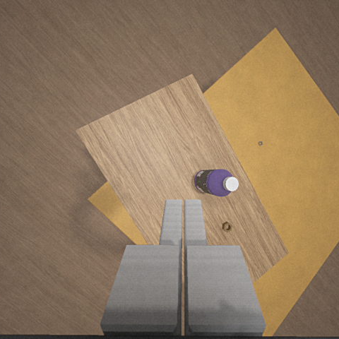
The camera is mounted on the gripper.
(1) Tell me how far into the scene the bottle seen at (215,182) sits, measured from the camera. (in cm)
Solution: 41
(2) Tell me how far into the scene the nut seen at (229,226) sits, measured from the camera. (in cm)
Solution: 55
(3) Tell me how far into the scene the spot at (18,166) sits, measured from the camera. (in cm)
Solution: 107
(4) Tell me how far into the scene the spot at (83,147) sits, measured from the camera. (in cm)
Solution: 112
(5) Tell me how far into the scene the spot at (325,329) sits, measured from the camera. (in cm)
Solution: 139
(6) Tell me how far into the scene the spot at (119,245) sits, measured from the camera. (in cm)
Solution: 115
